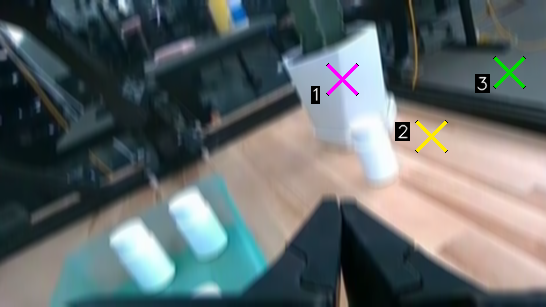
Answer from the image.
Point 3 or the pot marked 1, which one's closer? the pot marked 1
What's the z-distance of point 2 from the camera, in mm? approximately 471 mm
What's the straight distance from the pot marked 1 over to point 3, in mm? approximately 2756 mm
